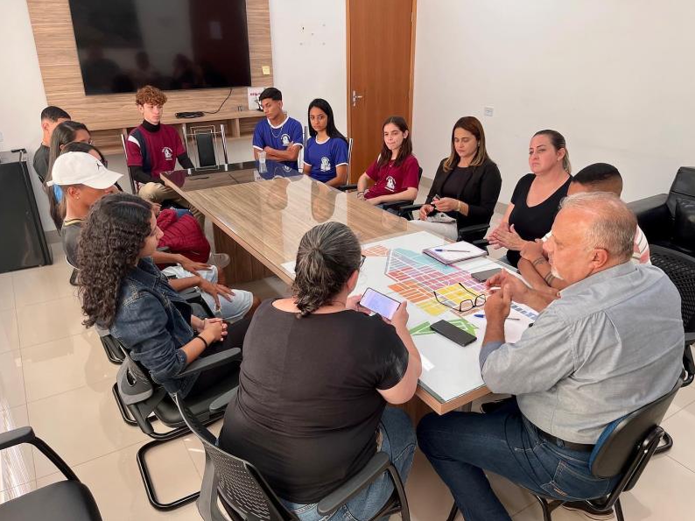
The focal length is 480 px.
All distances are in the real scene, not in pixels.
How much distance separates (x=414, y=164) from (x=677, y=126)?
2.05 metres

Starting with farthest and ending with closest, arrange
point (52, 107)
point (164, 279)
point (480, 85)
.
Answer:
point (480, 85) → point (52, 107) → point (164, 279)

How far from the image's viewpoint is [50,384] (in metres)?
2.63

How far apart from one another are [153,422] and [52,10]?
3.69 metres

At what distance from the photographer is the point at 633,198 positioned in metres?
4.07

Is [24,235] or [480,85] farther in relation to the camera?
[480,85]

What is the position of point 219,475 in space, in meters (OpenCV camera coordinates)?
(-0.36, 0.61, 1.36)

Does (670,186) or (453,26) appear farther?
(453,26)

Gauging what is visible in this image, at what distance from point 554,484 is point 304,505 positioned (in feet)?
2.48

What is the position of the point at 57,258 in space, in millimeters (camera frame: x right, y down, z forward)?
(-2592, -16, 4265)

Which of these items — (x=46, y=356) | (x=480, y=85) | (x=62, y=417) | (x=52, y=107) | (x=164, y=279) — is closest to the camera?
(x=164, y=279)

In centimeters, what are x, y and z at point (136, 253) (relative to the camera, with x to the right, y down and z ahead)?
(-70, -2, 159)

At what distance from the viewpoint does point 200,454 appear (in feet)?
7.24

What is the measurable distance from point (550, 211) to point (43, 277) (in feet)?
12.6

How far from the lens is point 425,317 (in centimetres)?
175

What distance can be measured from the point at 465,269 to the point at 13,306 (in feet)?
10.6

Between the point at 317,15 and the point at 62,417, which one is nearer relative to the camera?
the point at 62,417

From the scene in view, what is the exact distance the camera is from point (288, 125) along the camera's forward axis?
14.7 feet

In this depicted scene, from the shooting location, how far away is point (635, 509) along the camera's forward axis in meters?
1.90

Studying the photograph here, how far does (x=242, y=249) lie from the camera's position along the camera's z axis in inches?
144

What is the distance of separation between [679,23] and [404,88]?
320cm

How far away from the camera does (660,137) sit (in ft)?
12.4

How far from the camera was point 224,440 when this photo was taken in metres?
1.35
